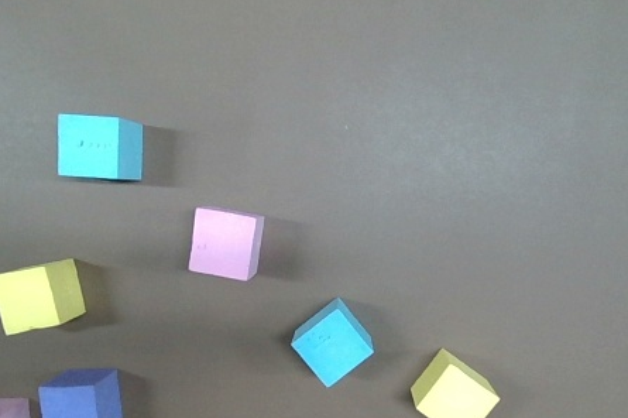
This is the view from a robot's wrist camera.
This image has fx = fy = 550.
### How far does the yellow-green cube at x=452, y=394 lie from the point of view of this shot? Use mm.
552 mm

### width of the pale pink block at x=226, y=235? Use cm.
6.5 cm

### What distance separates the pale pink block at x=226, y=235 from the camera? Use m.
0.532 m

